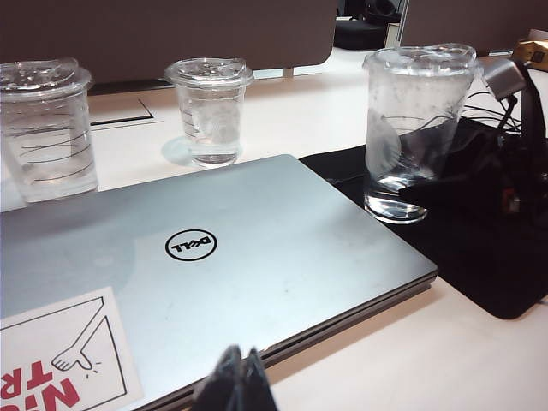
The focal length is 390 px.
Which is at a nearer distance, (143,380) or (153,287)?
(143,380)

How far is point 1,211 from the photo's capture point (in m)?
0.37

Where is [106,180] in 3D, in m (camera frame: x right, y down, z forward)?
(-0.195, -0.029, 0.436)

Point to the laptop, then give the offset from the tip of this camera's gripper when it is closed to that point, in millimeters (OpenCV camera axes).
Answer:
[198, 274], offset (-53, 13, 195)

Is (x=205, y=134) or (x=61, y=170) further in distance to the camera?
(x=205, y=134)

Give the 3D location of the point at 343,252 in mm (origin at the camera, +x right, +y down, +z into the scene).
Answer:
(52, 38, 320)

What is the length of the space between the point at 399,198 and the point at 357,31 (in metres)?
0.88

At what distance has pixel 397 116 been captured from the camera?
32.2 cm

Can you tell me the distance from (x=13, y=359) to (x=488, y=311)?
12.65 inches

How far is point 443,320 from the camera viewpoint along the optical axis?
290 millimetres

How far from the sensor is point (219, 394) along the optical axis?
0.262ft

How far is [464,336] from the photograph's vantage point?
0.28 meters

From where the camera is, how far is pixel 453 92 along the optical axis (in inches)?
11.92

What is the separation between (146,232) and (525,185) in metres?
0.31

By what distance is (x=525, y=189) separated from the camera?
300 mm

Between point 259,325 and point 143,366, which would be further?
point 259,325

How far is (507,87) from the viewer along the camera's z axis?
319 mm

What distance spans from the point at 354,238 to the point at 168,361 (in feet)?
0.59
